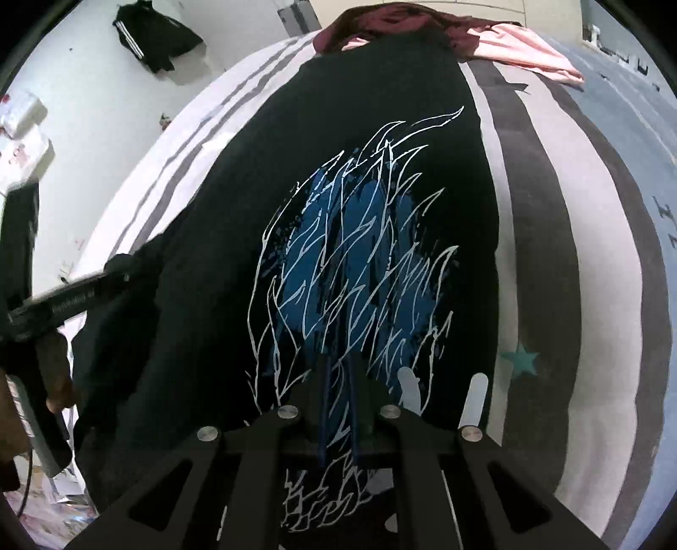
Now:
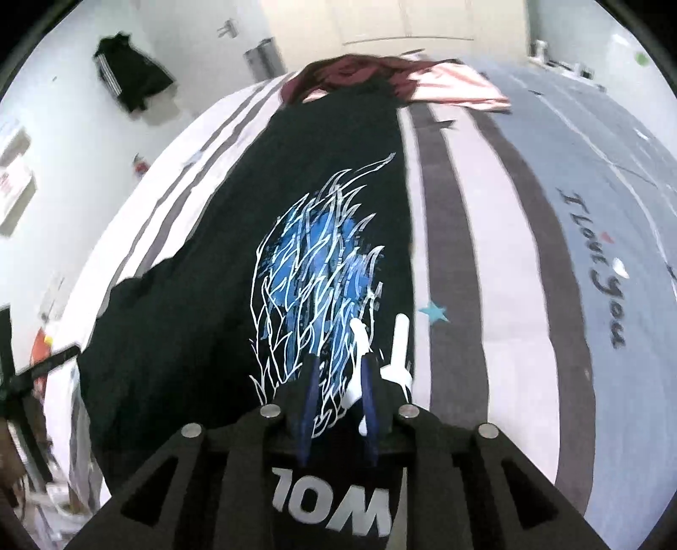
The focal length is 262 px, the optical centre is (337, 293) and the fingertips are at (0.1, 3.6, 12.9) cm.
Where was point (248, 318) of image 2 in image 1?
[244, 341]
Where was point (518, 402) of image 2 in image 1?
[585, 484]
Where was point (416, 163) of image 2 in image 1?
[491, 126]
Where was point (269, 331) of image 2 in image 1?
[276, 365]
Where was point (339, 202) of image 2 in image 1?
[389, 166]
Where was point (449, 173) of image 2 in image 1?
[535, 144]
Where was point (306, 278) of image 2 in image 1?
[336, 286]
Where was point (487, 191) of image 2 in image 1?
[584, 183]
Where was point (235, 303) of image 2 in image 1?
[230, 313]
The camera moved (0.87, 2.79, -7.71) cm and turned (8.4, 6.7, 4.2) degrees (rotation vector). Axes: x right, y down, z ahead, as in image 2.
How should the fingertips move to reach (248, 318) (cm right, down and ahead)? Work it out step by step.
In image 1: (244, 341)
Lens distortion: small
Corrected for the turn = (244, 341) rotated by (-8.4, -6.7, -4.2) degrees = (209, 394)
Parallax in y = 394 - 318 = 76 px
Pixels from centre = 394 - 293 = 101 px
Depth = (focal length · move down - pixels from centre · move ahead) / parallax = (262 · 2.79 - 101 · (-7.71)) / 76 = (730.98 - (-778.71)) / 76 = 1509.69 / 76 = 19.9 cm
Right of the camera ≈ -7.1 cm
Down from the camera ≈ 2.0 cm
Offset = (right, down, depth) - fingertips = (-7.1, 2.0, 19.9) - (0.1, 3.6, 12.9) = (-7.2, -1.6, 7.0) cm
Between the fingers? no
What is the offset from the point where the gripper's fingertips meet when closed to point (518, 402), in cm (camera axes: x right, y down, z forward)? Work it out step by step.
In image 1: (585, 484)
Lens distortion: too large to triangulate
Estimated depth ≈ 13.5 cm
Right of the camera ≈ 12.3 cm
Down from the camera ≈ 7.4 cm
Offset = (right, down, depth) - fingertips = (12.3, 7.4, 13.5) - (0.1, 3.6, 12.9) = (12.2, 3.8, 0.6) cm
Between the fingers? no
